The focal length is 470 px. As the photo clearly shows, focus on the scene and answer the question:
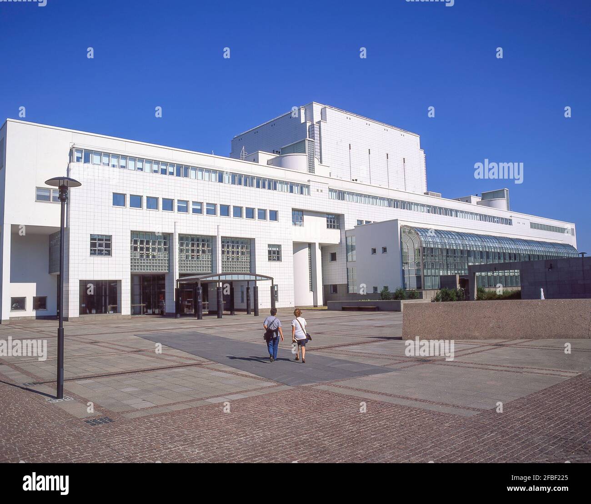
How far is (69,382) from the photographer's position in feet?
35.8

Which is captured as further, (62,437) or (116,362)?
(116,362)

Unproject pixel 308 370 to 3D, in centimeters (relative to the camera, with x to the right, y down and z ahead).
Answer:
(32, 306, 1203)

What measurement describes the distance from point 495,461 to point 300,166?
2101 inches

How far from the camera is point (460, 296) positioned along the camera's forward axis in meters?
40.2

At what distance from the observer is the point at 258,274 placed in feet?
140

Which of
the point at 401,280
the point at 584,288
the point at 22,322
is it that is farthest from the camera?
the point at 401,280

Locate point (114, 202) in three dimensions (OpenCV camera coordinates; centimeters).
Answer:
(-1527, -414, 3922)

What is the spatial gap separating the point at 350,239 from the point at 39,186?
111 ft

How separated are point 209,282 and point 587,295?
33.7 metres

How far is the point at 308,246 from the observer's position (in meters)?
56.1

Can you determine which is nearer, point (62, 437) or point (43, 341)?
point (62, 437)

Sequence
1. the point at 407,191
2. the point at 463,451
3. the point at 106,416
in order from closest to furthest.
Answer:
the point at 463,451
the point at 106,416
the point at 407,191

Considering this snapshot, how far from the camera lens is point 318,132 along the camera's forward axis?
66.1 meters

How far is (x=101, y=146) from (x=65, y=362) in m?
29.7

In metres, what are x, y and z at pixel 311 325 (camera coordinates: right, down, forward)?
(0.96, 4.38, 27.69)

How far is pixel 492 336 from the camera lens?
1778cm

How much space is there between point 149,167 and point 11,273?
1496cm

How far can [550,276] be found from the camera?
100ft

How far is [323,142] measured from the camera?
2601 inches

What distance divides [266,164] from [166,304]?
2299 cm

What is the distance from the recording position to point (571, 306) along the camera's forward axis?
16.7m

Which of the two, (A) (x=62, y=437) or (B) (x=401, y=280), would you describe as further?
(B) (x=401, y=280)
